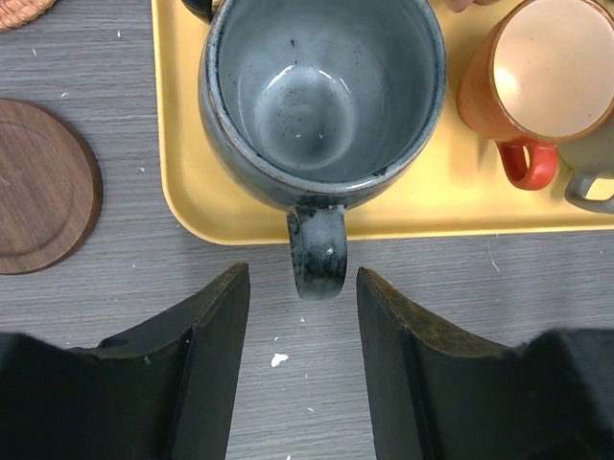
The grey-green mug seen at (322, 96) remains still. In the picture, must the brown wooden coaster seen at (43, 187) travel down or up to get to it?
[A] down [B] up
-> [B]
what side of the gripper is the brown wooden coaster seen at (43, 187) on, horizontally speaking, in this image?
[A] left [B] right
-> [A]
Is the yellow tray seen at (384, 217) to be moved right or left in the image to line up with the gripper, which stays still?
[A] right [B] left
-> [B]
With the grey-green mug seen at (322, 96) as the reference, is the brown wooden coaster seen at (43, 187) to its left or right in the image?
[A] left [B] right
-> [A]
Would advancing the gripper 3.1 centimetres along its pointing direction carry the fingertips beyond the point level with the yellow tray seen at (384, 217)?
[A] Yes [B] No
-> [B]
